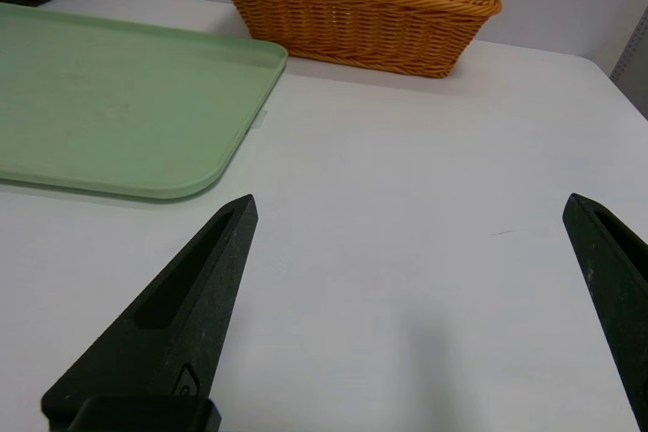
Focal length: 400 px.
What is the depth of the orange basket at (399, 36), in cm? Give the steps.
True size: about 23.5 cm
Edges: (254, 38), (472, 38)
Size in pixels = 472 - 254 = 218 px
Distance from the camera = focal length * true size / size in pixels = 400 * 23.5 / 218 = 43.1 cm
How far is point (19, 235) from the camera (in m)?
0.221
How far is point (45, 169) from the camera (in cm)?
25.9
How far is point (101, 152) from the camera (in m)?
0.278
